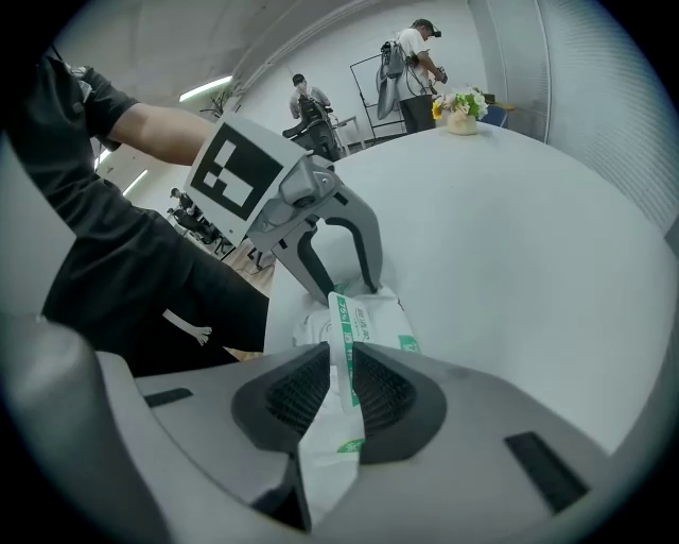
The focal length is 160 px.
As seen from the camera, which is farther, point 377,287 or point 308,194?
point 377,287

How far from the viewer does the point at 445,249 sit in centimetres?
21.0

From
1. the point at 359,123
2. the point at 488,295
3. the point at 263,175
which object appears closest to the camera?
the point at 263,175

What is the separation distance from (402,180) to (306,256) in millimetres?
345

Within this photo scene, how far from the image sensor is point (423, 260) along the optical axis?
214 mm

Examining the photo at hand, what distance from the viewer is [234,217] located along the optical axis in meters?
0.12

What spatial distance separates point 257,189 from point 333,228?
9.57 inches

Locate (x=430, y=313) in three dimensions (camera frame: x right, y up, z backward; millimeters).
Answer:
(104, -54, -170)

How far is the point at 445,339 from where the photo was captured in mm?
148

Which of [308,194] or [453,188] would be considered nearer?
[308,194]

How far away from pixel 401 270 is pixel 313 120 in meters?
2.37

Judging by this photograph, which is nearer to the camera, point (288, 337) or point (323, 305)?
point (323, 305)

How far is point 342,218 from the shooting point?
15.0 centimetres

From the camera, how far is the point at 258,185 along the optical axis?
0.347ft

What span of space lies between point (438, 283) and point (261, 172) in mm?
221

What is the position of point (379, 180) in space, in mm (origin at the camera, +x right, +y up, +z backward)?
(105, 244, -410)

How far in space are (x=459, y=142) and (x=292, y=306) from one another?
2.395 ft

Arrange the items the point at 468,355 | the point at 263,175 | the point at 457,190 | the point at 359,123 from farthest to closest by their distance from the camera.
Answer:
the point at 359,123 > the point at 457,190 > the point at 468,355 > the point at 263,175

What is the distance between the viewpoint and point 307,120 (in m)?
1.69

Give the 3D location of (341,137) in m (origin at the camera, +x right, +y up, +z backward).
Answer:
(-0.007, 3.186, -3.312)

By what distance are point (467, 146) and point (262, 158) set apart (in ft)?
2.12

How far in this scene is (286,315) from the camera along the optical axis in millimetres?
258

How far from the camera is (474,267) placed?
177mm
